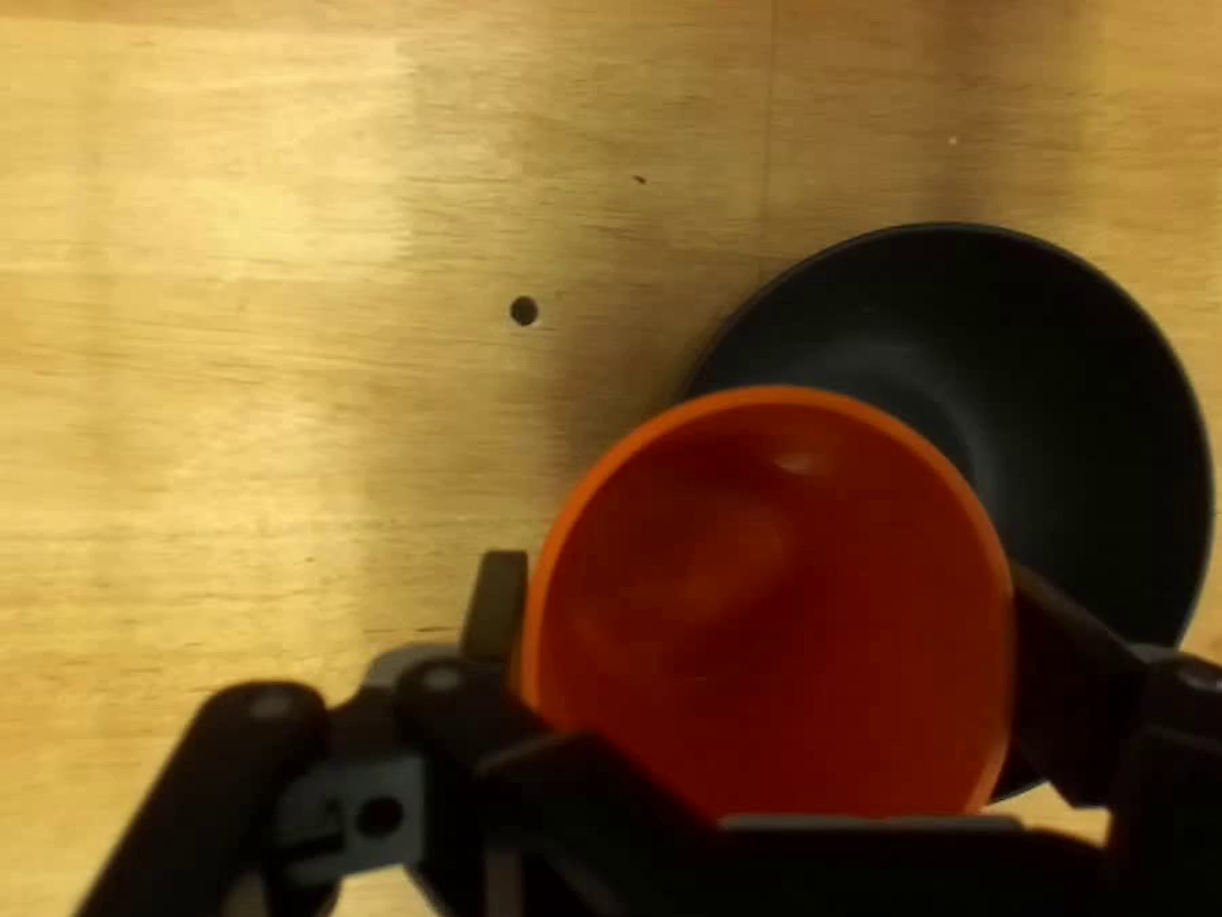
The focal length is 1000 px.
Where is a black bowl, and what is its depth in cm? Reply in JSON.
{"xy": [948, 321], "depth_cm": 32.3}
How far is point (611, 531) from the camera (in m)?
0.212
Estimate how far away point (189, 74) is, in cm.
31.8
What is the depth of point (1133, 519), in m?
0.314
